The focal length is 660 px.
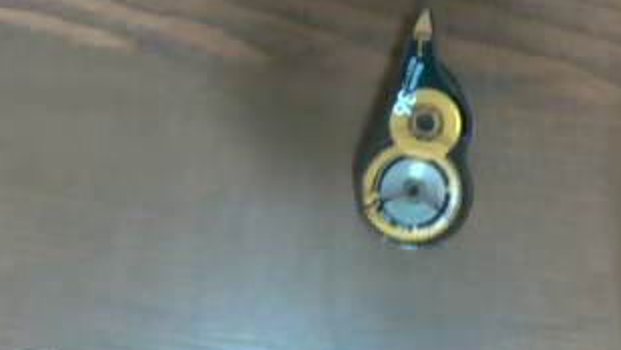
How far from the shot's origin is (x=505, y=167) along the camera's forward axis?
0.27 metres

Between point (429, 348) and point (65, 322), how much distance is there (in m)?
0.15

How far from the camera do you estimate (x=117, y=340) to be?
27.2 centimetres

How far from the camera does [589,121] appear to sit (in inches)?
10.66

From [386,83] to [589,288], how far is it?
0.12m

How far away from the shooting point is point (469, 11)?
0.907 feet

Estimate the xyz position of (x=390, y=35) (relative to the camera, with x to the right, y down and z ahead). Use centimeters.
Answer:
(3.5, -6.0, 27.7)

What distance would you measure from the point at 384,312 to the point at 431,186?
2.20 inches

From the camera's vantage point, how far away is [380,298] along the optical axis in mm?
269

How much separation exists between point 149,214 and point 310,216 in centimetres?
6.6

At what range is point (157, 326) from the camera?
0.891 feet

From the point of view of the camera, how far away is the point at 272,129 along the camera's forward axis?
0.28m

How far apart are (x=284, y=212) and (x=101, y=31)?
109 mm

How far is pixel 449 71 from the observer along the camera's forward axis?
0.27 m

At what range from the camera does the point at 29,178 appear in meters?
0.28

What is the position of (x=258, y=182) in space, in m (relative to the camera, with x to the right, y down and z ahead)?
(-0.021, 0.003, 0.274)

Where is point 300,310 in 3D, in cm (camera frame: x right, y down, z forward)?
(-0.4, 5.5, 27.0)

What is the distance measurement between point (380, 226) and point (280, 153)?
2.03 inches
